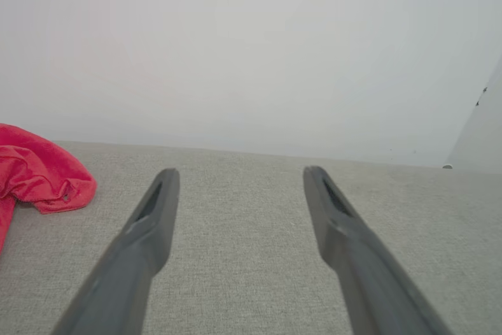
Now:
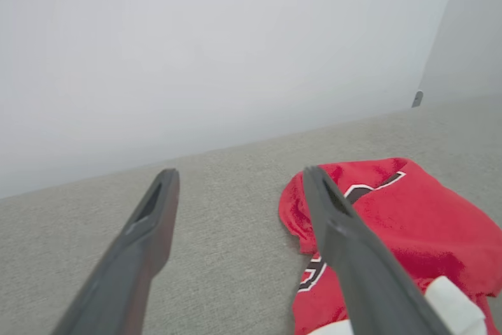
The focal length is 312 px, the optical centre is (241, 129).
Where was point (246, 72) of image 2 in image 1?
[288, 95]
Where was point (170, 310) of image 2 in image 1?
[182, 246]
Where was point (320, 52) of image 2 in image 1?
[358, 96]
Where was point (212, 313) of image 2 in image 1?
[217, 258]
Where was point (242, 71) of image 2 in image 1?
[284, 93]
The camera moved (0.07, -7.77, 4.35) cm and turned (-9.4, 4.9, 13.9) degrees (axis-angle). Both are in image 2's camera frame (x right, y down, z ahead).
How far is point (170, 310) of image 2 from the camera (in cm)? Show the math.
Match in image 1: (182, 246)
Lens distortion: small
Corrected for the turn = (182, 246) rotated by (9.4, -4.9, -13.9) degrees = (181, 206)
Parallax in y = 206 - 310 = -104 px
Pixels from centre = 206 - 129 = 77 px
Depth = (focal length * move down - pixels from centre * move ahead) / parallax = (312 * (-7.77) - 77 * 4.35) / (-104) = (-2424.24 - 334.95) / (-104) = -2759.19 / (-104) = 26.5 cm
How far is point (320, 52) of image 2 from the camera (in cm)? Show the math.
Match in image 1: (358, 96)
Lens distortion: small
Corrected for the turn = (358, 96) rotated by (9.4, -4.9, -13.9) degrees = (315, 20)
Parallax in y = 20 - 52 = -32 px
Pixels from centre = 20 - 129 = -109 px
Depth = (focal length * move down - pixels from centre * move ahead) / parallax = (312 * (-7.77) - (-109) * 4.35) / (-32) = (-2424.24 - (-474.15)) / (-32) = -1950.09 / (-32) = 60.9 cm
